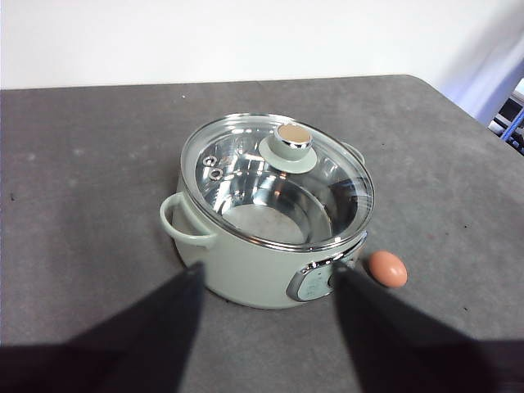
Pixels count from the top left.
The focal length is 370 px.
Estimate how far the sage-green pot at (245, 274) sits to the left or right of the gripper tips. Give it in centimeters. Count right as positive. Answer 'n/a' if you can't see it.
-2.4
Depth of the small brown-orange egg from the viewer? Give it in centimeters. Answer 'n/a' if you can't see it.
51.4
